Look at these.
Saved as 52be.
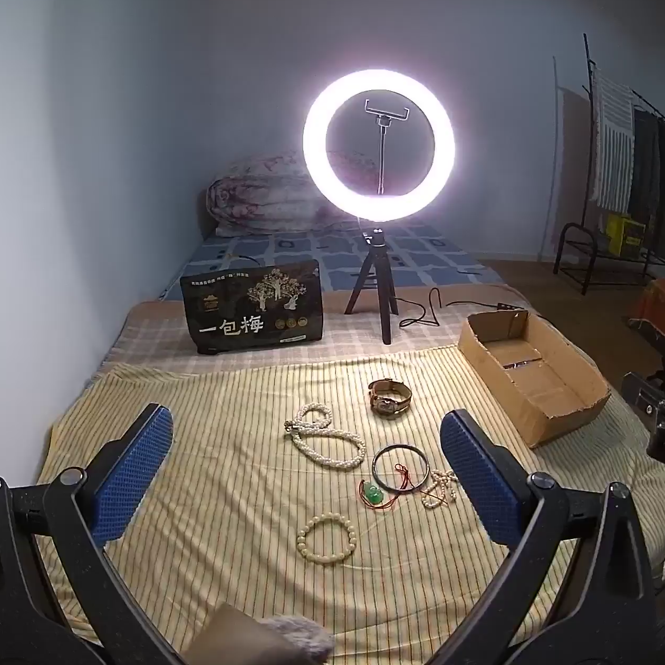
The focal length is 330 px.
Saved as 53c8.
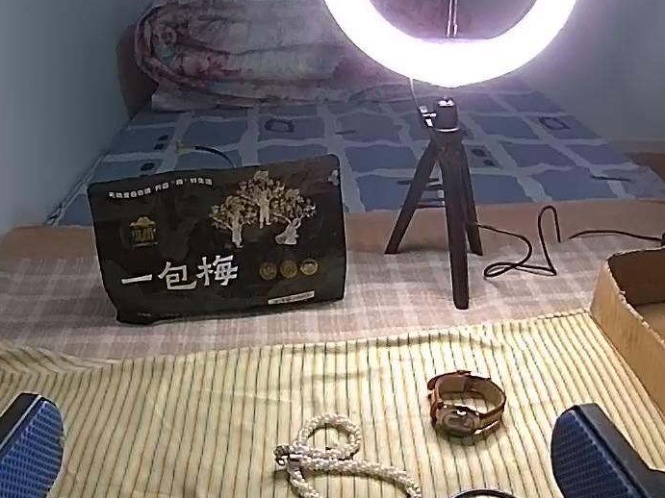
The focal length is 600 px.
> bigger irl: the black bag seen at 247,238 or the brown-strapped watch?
black bag
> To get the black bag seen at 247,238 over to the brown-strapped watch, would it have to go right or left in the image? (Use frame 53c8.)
right
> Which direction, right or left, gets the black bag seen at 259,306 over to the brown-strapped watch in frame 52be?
right
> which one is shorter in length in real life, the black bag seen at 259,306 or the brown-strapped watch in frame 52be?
brown-strapped watch
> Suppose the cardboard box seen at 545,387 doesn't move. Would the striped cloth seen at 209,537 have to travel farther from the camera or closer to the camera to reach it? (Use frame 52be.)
farther
